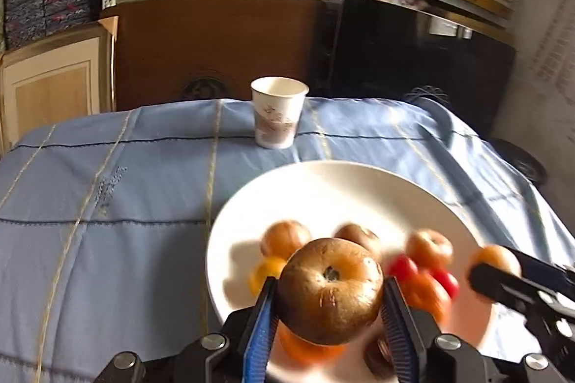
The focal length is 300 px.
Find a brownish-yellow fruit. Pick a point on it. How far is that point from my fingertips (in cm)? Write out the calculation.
Where the fingertips would meet: pixel (328, 290), depth ≈ 13.1 cm
Brownish-yellow fruit: pixel (329, 287), depth ≈ 10.5 cm
Ahead = object depth − fingertip depth = 10.5 − 13.1 = -2.6 cm
Right of the fingertips ≈ 0.0 cm
Down from the fingertips ≈ -0.8 cm
Straight-line distance = √(ahead² + right² + down²) = √((-2.6)² + 0.0² + (-0.8)²) = 2.7 cm
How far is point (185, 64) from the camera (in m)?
0.96
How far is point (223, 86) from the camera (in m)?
1.08
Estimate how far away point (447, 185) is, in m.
0.42
